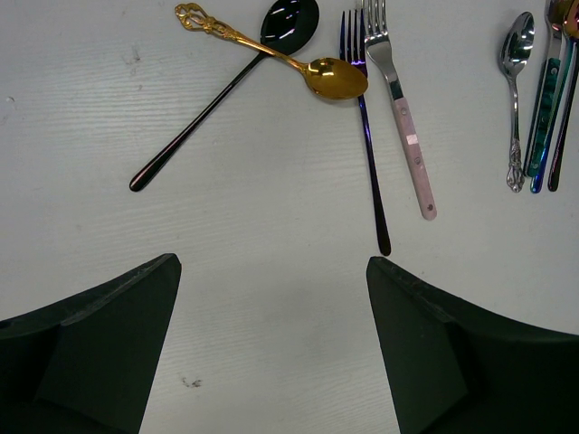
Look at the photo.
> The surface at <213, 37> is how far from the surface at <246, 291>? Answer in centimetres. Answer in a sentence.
The 3D distance between the surface at <246, 291> and the surface at <213, 37> comes to 21.2 centimetres.
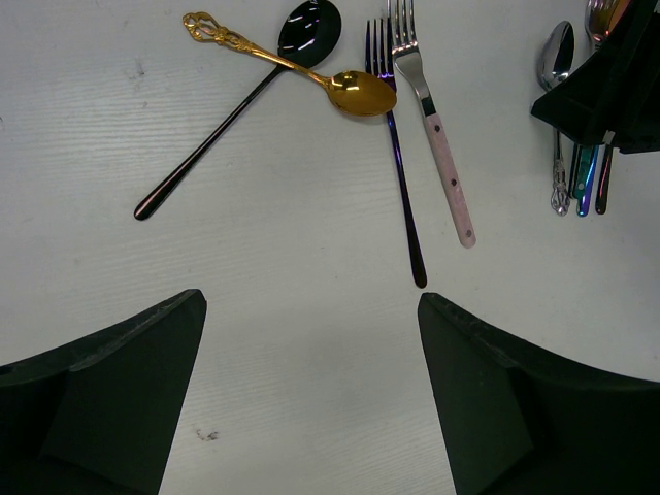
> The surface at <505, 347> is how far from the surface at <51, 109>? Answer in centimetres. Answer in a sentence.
The 3D distance between the surface at <51, 109> and the surface at <505, 347> comes to 31.1 centimetres.
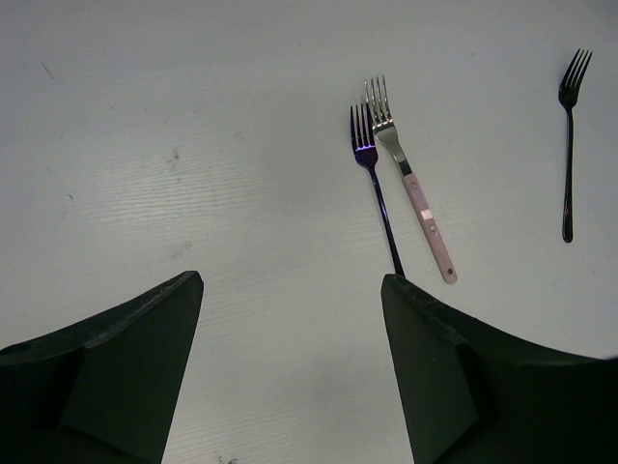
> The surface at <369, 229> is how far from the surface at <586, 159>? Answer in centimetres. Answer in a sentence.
The 3D distance between the surface at <586, 159> and the surface at <369, 229> comes to 26.7 centimetres.
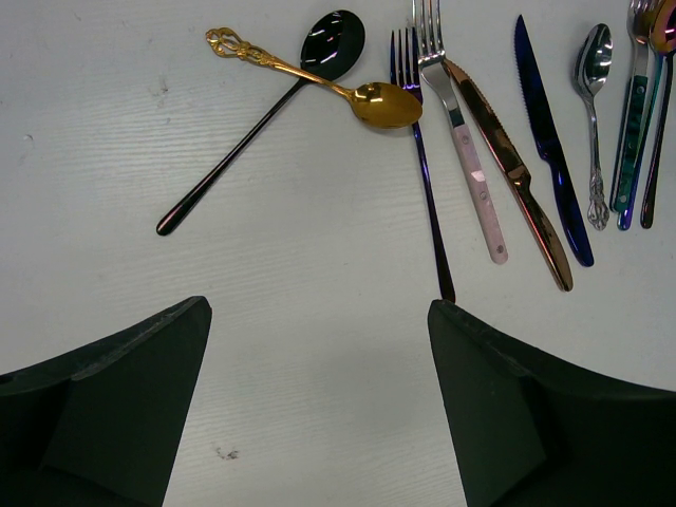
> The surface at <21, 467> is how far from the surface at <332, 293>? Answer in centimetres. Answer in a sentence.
The 3D distance between the surface at <332, 293> and the surface at <21, 467> comes to 25.8 centimetres.
